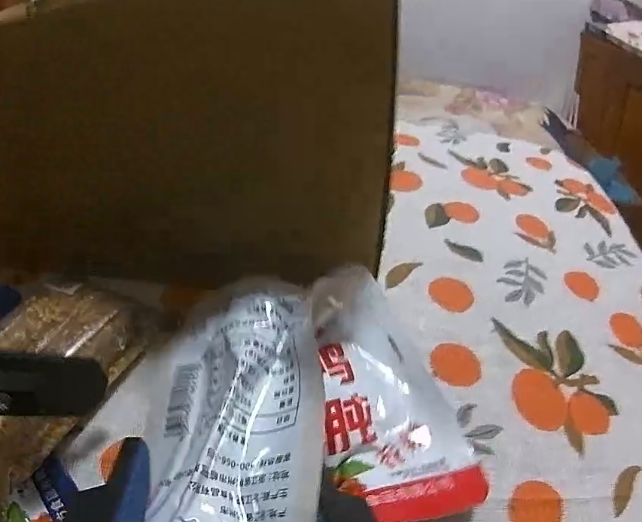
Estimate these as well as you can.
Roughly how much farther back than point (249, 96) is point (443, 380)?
1.0 inches
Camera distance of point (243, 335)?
4.7 inches
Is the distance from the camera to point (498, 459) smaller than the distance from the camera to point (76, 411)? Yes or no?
No
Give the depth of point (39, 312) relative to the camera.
5.6 inches
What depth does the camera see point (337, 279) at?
5.8 inches
